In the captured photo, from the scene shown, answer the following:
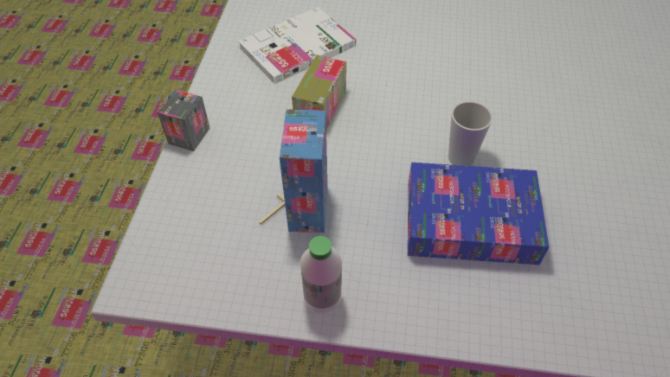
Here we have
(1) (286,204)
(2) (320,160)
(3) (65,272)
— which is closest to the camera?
(2) (320,160)

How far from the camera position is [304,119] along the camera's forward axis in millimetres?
857

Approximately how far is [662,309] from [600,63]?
0.568 metres

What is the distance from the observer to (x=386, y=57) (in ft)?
4.026

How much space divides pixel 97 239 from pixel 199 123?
0.923 metres

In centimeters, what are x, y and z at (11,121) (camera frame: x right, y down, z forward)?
(-114.5, -23.8, 210.4)

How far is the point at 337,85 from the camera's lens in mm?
1085

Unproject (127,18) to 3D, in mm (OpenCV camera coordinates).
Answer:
(-867, -713, 2469)

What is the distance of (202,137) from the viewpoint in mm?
1085

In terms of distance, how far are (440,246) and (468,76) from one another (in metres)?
0.447

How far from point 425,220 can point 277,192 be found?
26.5 centimetres

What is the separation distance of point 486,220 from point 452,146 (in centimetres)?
16.6

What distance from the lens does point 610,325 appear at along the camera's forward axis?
0.854 m

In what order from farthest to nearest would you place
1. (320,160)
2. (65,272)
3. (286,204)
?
(65,272), (286,204), (320,160)

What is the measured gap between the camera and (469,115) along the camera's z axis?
3.310ft

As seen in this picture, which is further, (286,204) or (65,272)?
(65,272)

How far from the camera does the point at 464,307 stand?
2.869 feet

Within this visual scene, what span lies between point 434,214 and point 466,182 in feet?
0.288

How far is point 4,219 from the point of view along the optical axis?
184.6 cm

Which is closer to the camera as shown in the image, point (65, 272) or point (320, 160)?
point (320, 160)

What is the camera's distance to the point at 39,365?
5.116ft

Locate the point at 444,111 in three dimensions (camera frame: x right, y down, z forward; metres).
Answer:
(0.214, -0.151, 1.129)
